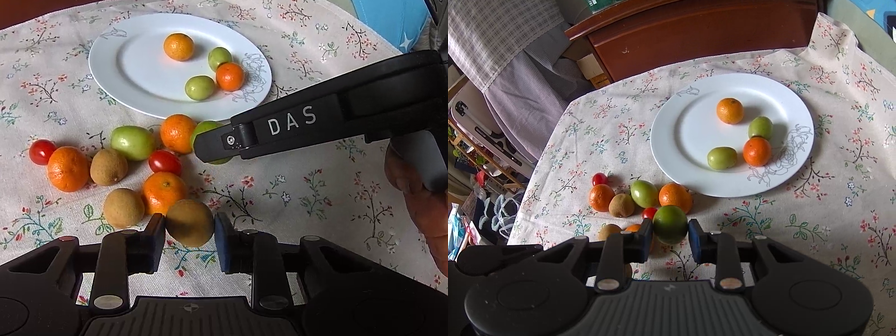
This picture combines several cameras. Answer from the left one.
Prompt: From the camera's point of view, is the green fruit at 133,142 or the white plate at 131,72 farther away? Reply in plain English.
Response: My answer is the white plate.

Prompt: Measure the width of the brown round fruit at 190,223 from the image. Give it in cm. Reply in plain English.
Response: I'd say 2.6 centimeters.

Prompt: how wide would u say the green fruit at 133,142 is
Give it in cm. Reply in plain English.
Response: Approximately 3.5 centimeters.

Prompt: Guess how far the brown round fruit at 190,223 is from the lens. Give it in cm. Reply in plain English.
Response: Roughly 14.0 centimeters from the viewpoint.

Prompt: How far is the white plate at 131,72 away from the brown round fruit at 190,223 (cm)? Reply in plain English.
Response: Around 19.7 centimeters.

